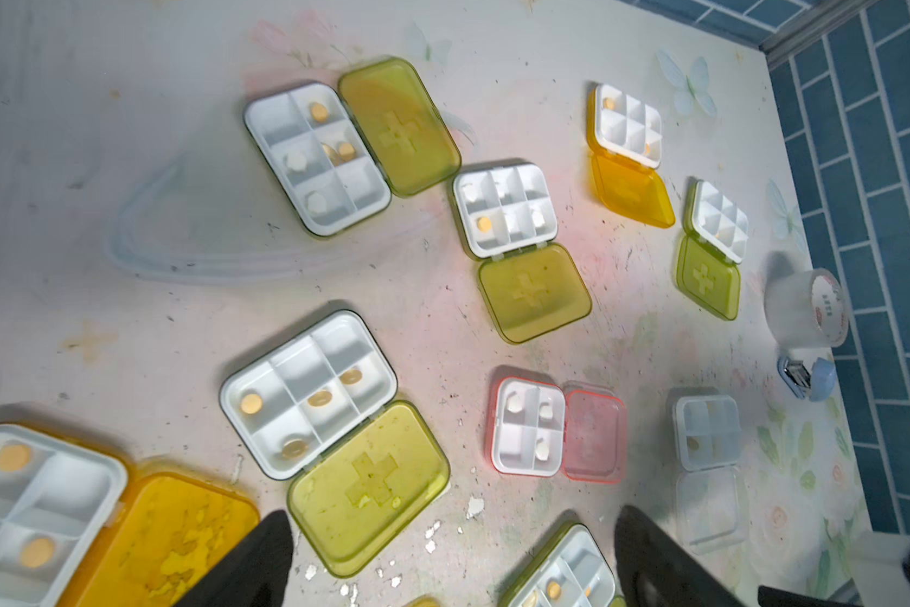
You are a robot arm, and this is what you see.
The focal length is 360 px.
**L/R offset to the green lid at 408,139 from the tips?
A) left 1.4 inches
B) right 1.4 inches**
A

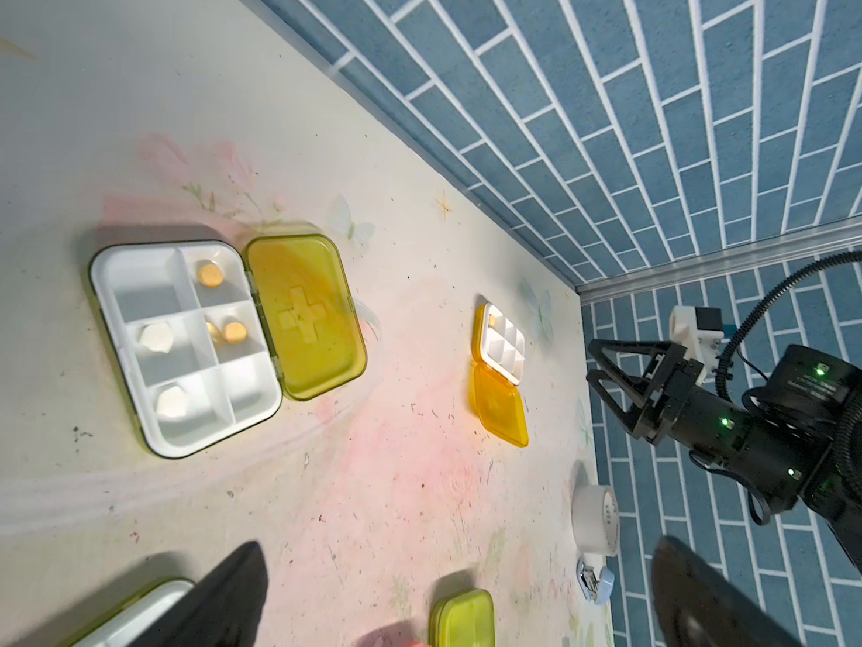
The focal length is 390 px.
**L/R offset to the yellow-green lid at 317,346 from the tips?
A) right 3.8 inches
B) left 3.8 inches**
B

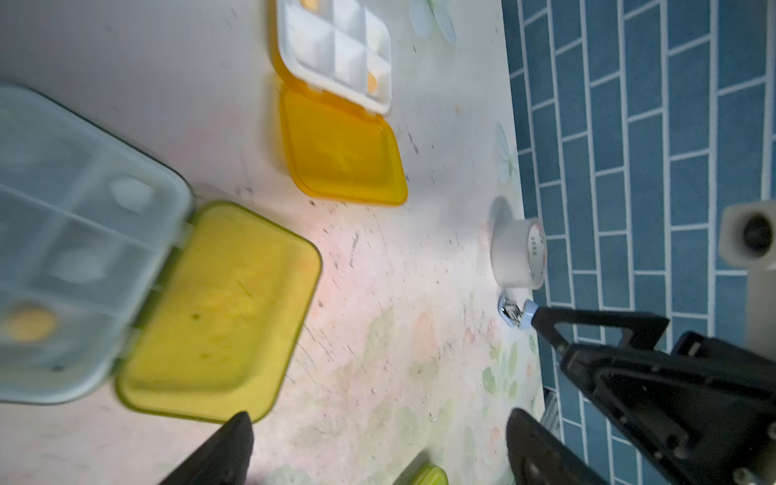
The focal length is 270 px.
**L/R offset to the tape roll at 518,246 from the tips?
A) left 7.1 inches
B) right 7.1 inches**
B

